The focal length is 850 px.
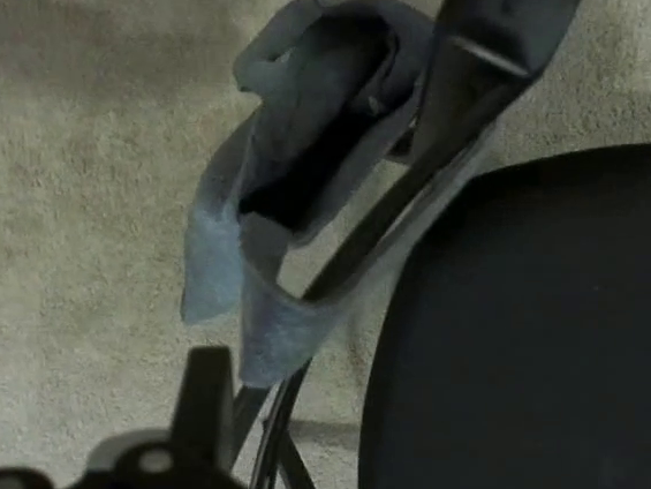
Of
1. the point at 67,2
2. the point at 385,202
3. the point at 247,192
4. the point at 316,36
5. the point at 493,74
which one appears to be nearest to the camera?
the point at 493,74

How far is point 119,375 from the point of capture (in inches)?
42.63

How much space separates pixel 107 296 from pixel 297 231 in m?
0.69

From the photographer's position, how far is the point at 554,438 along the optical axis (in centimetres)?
63.4

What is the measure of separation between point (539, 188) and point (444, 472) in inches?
8.97

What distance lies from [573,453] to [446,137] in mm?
494

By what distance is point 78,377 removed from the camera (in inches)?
42.50

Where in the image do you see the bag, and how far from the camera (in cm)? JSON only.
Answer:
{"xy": [315, 129], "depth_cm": 55.9}

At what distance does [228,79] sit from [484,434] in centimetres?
60.0

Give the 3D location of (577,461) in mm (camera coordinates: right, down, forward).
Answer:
(191, 165, 636)

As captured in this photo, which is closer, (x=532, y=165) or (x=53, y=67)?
(x=532, y=165)

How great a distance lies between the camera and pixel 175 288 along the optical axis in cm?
107.7

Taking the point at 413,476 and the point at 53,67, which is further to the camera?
the point at 53,67

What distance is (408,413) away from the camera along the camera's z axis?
0.64 m

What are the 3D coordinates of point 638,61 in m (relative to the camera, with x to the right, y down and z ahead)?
(0.388, -0.225, 1.075)

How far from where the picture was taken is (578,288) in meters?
0.64

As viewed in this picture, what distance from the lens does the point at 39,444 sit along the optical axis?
3.563 ft

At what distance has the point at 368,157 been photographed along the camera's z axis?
0.47 m
